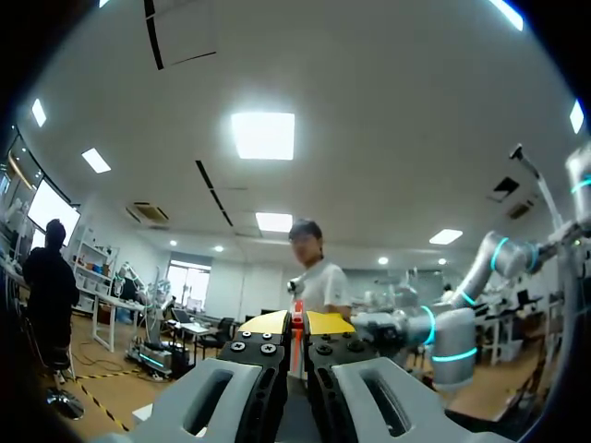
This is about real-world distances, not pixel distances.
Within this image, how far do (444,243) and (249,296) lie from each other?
4934 mm

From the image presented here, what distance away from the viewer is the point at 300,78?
47.85 inches

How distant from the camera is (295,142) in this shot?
183.4cm

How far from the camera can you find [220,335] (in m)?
2.442

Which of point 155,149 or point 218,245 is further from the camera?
point 218,245

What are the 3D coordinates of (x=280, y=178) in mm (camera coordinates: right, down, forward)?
(-241, -607, 2335)

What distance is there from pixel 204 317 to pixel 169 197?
3.245m

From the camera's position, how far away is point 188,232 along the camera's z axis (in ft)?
12.619

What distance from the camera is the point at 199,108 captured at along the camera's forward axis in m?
1.395

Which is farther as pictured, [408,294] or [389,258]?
[389,258]

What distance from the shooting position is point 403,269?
489.8 centimetres

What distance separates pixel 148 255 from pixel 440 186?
6.486 m

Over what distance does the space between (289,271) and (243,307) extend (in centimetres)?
149.3

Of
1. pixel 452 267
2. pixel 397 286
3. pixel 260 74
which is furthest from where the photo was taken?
pixel 452 267

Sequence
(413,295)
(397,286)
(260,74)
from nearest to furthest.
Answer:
(260,74) < (413,295) < (397,286)

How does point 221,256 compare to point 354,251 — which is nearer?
point 354,251

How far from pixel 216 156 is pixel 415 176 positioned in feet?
7.873

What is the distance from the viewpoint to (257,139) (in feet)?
5.740

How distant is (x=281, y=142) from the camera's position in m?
1.790

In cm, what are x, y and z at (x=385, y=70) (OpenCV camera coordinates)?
(66.6, -123.0, 104.2)

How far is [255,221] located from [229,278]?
2.198 meters

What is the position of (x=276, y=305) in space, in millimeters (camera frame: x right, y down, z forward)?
(-569, 1871, 4486)

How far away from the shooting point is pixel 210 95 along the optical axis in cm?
129.5
